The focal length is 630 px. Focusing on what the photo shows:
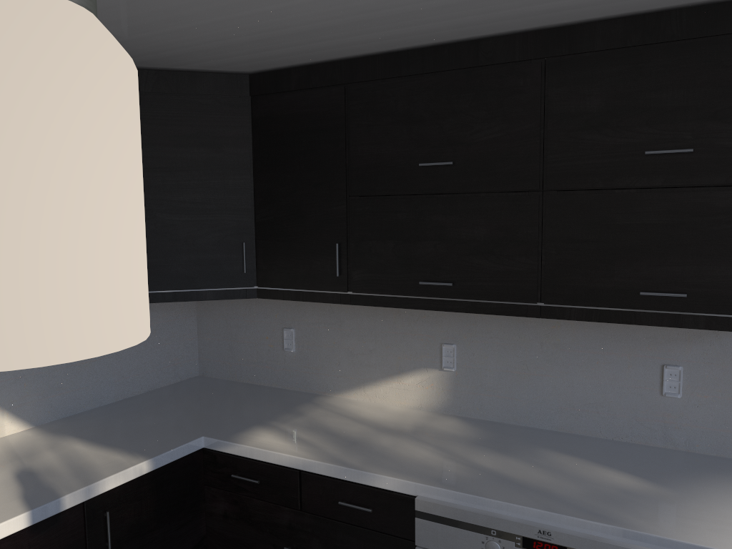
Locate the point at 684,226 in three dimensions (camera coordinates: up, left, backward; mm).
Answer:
(167, -915, -1821)

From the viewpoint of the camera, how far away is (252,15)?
1820 millimetres

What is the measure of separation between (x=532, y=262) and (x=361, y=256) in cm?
64

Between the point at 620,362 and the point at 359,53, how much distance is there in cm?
144

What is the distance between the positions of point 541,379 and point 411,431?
0.53 metres

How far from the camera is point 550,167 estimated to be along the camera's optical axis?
78.3 inches

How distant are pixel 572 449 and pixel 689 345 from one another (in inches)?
20.9

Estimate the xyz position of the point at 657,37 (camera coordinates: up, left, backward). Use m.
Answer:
(0.70, -0.83, -1.81)

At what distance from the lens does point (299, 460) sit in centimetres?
217

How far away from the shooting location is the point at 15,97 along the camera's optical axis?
7.9 inches

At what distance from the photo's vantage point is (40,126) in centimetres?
21

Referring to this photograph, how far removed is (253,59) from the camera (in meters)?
2.34

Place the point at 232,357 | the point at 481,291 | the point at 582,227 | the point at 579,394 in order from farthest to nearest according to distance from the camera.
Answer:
the point at 232,357
the point at 579,394
the point at 481,291
the point at 582,227

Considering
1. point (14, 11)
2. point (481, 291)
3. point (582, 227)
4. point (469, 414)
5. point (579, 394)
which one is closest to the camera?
point (14, 11)

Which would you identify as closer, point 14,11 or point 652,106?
point 14,11

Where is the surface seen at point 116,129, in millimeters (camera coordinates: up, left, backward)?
(56, 91, -230)

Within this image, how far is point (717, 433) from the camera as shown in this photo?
2133 mm

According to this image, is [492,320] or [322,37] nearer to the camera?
[322,37]

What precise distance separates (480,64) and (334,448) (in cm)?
140

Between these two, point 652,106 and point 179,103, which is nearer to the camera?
point 652,106

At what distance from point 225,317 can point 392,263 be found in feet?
3.96

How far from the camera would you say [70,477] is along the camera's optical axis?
203 centimetres

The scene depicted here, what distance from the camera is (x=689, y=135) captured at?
1.79m
